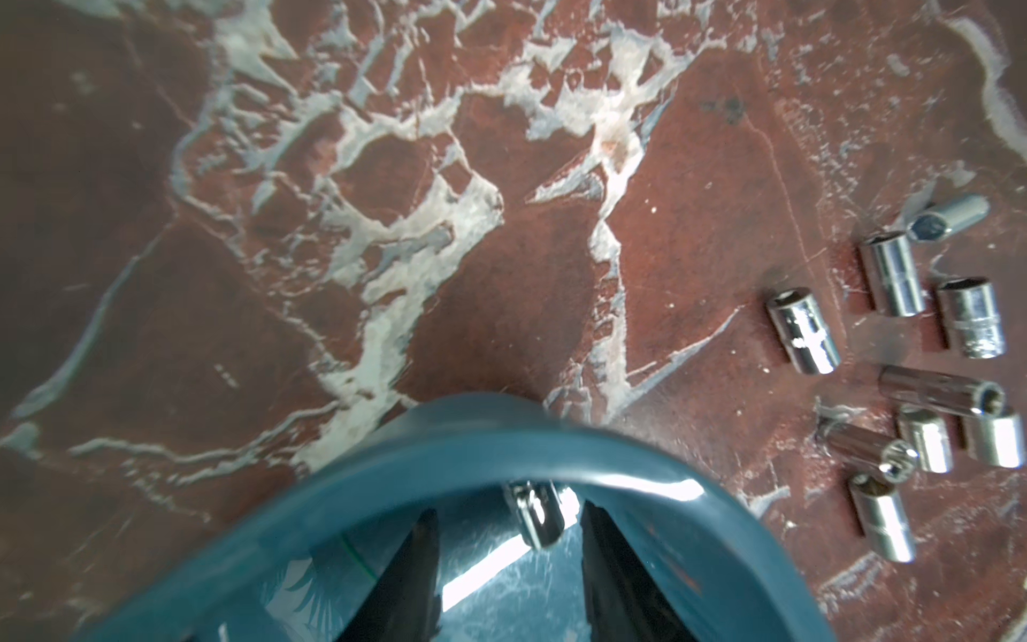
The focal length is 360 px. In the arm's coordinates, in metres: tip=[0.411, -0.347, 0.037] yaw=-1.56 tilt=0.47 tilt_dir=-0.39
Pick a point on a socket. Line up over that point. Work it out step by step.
Socket: at (536, 514)
Spot straight below the gripper: (509, 512)
Gap right in the image ≈ 0.007 m
Gap up in the image ≈ 0.000 m
Image right, in the arm's axes = (cos(yaw), sin(yaw)) = (cos(-1.56), sin(-1.56)) = (0.011, -1.000)
Image up, in the arm's axes = (-sin(yaw), cos(yaw)) = (1.000, 0.011)
Move = gap right × image right + gap up × image up = 0.007 × (0.011, -1.000) + 0.000 × (1.000, 0.011) = (0.000, -0.007) m
Target = tip + move = (0.411, -0.347) + (0.000, -0.007) = (0.411, -0.354) m
Distance to move = √(0.000² + (-0.007)²) = 0.007 m
Lined up before the move (within 0.02 m)? 0.007 < 0.02, so yes
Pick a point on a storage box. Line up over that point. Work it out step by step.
Storage box: at (473, 444)
Spot straight below the gripper: (509, 512)
Gap right in the image ≈ -0.015 m
Gap up in the image ≈ 0.039 m
Image right, in the arm's axes = (cos(yaw), sin(yaw)) = (cos(-1.56), sin(-1.56)) = (0.011, -1.000)
Image up, in the arm's axes = (-sin(yaw), cos(yaw)) = (1.000, 0.011)
Move = gap right × image right + gap up × image up = -0.015 × (0.011, -1.000) + 0.039 × (1.000, 0.011) = (0.039, 0.015) m
Target = tip + move = (0.411, -0.347) + (0.039, 0.015) = (0.450, -0.332) m
Distance to move = √(0.039² + 0.015²) = 0.042 m
Lined up before the move (within 0.02 m)? 0.042 ≥ 0.02, so no
